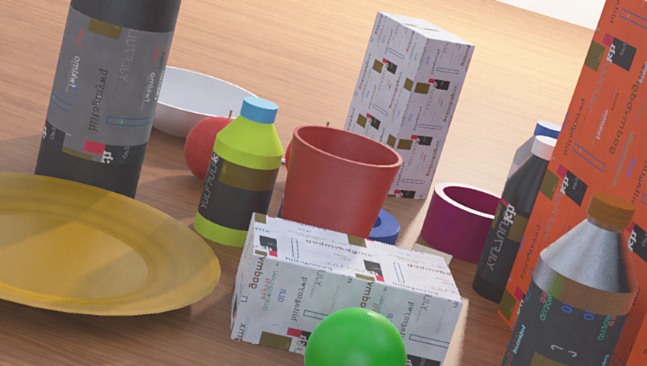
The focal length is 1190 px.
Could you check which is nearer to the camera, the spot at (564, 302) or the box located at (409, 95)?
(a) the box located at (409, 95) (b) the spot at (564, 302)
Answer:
(b)
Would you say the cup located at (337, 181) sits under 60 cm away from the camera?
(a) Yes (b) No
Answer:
(b)
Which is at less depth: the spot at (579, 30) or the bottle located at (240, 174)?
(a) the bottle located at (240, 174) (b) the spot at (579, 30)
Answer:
(a)
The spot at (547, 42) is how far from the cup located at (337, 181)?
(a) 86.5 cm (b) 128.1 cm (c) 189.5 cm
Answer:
(c)
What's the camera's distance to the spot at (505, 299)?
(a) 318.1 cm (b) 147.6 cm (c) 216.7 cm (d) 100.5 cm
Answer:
(d)
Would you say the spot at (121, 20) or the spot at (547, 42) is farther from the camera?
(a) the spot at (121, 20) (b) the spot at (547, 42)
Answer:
(b)
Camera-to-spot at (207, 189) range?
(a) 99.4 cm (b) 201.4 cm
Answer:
(a)
